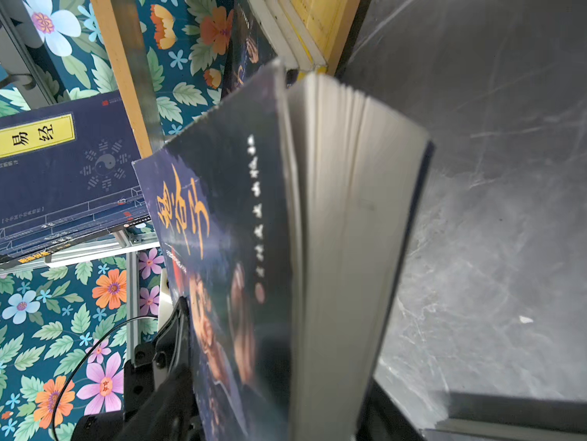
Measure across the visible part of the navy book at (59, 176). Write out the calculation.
Physical span ≈ 13.5 cm
Edge pixels: (44, 107), (69, 220)
Apparent span = √((69 - 44)² + (220 - 107)²) = 116 px
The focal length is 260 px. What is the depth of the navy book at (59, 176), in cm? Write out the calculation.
Depth = focal length · physical span / apparent span = 260 · 13.5 / 116 = 30.3 cm
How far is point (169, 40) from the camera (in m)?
0.449
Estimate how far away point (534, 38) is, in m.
0.123
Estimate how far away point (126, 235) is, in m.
0.353
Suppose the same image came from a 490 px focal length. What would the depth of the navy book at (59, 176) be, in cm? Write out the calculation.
Depth = focal length · physical span / apparent span = 490 · 13.5 / 116 = 57.0 cm
